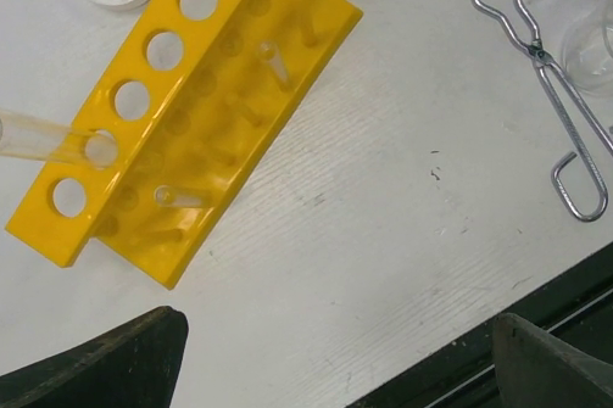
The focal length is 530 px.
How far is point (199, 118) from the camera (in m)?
0.354
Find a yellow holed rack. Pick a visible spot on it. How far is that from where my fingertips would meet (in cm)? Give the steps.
Where the fingertips would meet: at (335, 322), depth ≈ 14.9 cm
Yellow holed rack: at (190, 130), depth ≈ 35.3 cm
Ahead = object depth − fingertip depth = 35.3 − 14.9 = 20.4 cm
Right of the fingertips ≈ -10.4 cm
Down from the fingertips ≈ -10.5 cm
Total distance = √(ahead² + right² + down²) = √(20.4² + (-10.4)² + (-10.5)²) = 25.2 cm
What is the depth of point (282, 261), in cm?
37.9
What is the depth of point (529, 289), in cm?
38.0
